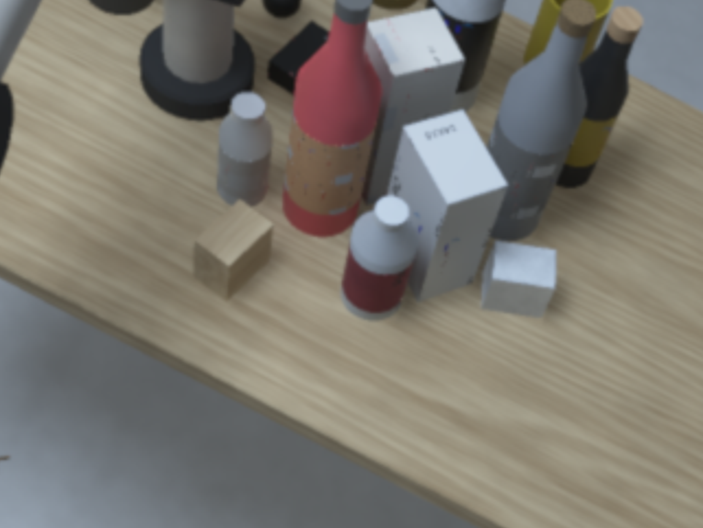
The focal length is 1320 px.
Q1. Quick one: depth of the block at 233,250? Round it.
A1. ~1.2 metres

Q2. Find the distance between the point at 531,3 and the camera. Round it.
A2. ~2.5 metres

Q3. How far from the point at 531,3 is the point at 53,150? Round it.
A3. ~1.4 metres

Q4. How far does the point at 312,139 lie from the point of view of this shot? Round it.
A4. ~1.2 metres

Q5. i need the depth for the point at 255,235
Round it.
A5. ~1.2 metres

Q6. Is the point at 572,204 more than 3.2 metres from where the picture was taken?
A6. nope

